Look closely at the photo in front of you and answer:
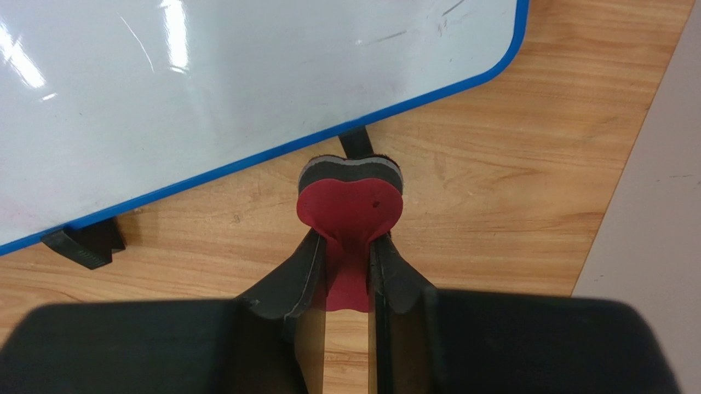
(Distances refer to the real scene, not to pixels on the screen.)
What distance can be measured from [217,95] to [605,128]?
21.5cm

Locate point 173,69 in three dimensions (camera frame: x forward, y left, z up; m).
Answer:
(0.187, 0.092, 0.067)

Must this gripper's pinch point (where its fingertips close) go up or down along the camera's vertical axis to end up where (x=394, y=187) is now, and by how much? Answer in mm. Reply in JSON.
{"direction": "up", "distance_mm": 20}

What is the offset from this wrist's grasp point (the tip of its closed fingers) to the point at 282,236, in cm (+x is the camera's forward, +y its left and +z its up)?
(5.5, 3.6, -0.6)

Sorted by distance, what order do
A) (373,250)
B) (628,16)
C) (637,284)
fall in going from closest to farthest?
(373,250) < (628,16) < (637,284)

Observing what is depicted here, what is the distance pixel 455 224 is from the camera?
0.667ft

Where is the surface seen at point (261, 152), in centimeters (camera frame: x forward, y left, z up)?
(19.3, 4.6, 2.4)

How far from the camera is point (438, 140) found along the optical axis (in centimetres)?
19.6

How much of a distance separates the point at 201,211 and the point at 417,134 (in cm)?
13.0

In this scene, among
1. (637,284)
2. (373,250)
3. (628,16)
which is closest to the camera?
(373,250)

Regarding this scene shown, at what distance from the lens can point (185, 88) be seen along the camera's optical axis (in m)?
0.188

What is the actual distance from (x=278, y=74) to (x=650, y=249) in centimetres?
23.4

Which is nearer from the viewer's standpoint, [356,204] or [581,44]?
[356,204]

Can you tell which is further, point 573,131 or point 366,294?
point 573,131

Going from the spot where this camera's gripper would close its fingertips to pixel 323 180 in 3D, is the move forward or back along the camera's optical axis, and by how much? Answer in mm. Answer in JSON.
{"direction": "back", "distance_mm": 32}

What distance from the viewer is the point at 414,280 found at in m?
0.090

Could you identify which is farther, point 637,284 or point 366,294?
point 637,284

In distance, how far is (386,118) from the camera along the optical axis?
19.5 centimetres

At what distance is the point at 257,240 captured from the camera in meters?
0.204

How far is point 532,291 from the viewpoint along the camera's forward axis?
0.209 m

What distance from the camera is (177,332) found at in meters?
0.035

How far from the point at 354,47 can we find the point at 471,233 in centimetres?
12.3

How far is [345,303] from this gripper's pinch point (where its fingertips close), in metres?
0.028

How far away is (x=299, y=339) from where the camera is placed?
8.4 cm

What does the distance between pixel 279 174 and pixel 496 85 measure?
12.9 centimetres

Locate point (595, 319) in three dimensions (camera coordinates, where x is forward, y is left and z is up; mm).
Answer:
(33, -24, -12)

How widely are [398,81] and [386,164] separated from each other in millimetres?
84
